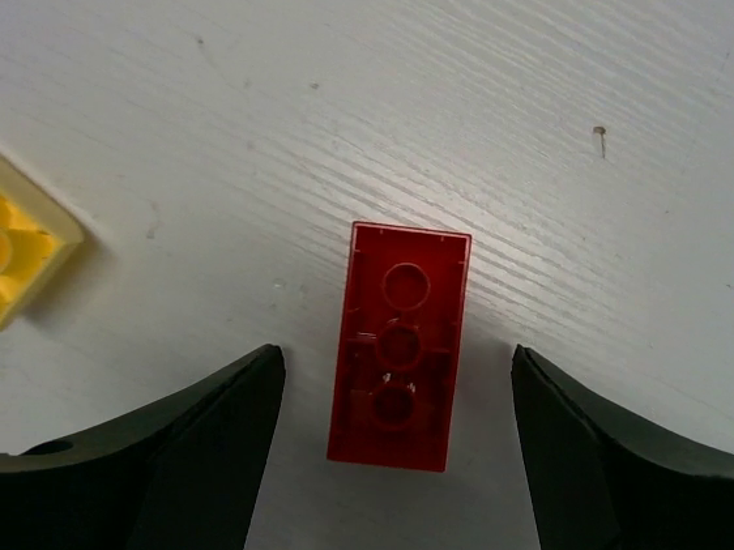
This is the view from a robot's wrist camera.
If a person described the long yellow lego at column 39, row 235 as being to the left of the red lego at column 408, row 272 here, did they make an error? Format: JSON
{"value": "no"}
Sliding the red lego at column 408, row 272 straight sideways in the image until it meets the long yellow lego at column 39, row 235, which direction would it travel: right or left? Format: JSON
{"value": "left"}
